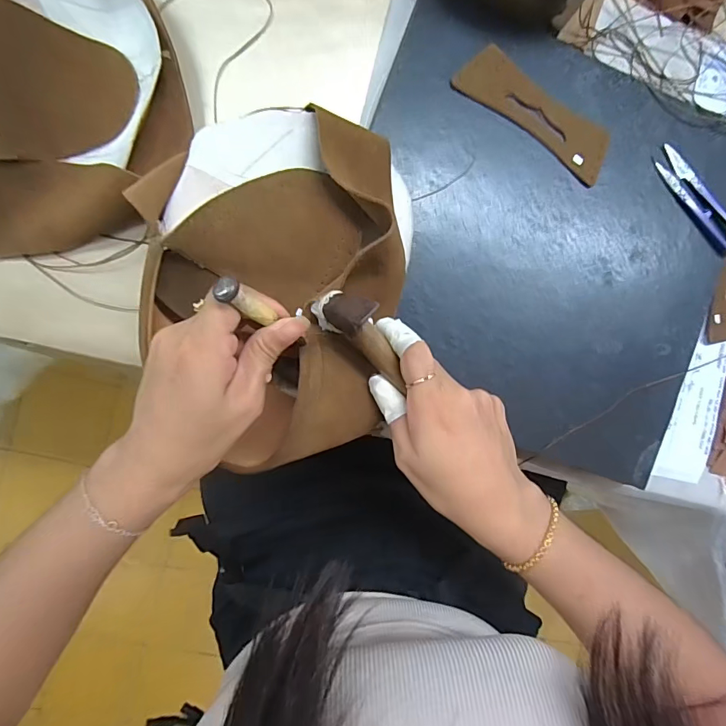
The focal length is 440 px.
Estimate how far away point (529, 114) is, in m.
0.332
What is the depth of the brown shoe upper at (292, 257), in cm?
28.9
